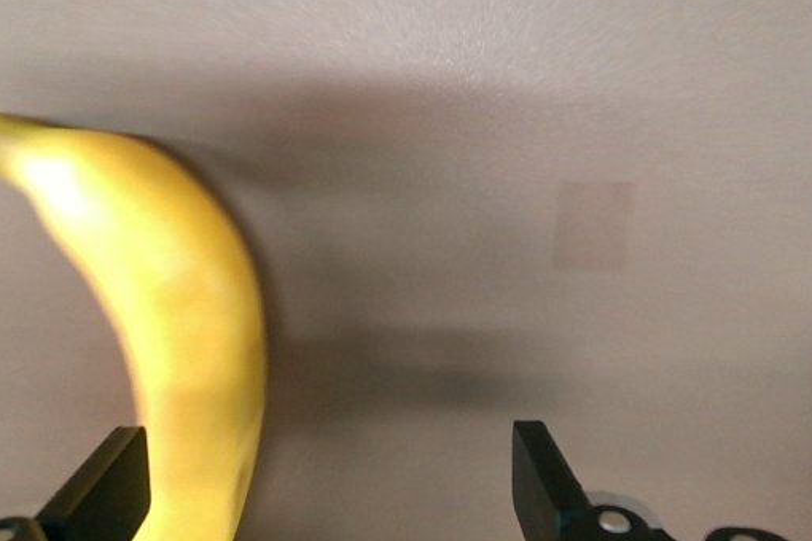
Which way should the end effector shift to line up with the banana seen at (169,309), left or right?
left
